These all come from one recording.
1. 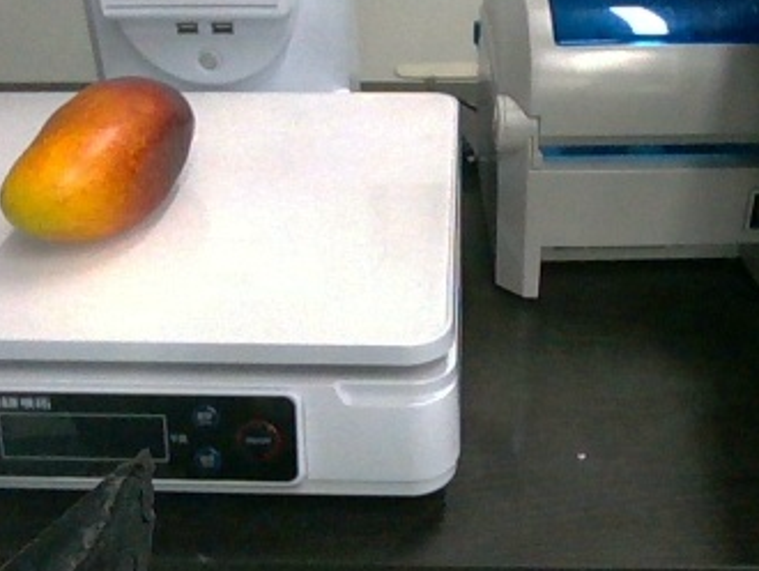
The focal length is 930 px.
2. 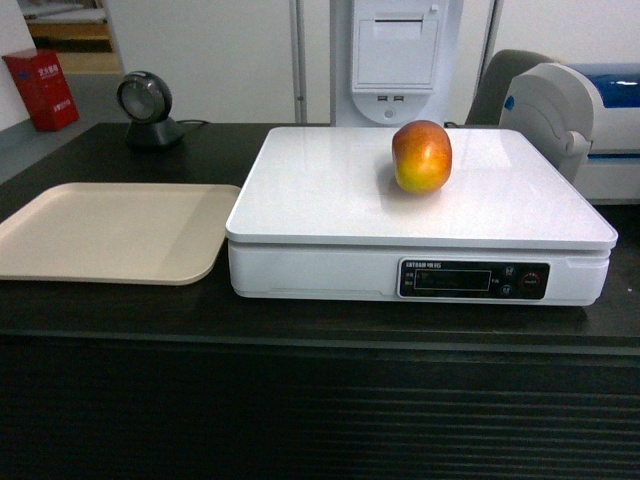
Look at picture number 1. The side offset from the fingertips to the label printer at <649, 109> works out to 10 centimeters right.
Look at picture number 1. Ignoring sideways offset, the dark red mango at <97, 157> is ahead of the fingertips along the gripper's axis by 29 centimeters.
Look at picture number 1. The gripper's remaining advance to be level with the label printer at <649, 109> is 39 centimeters.
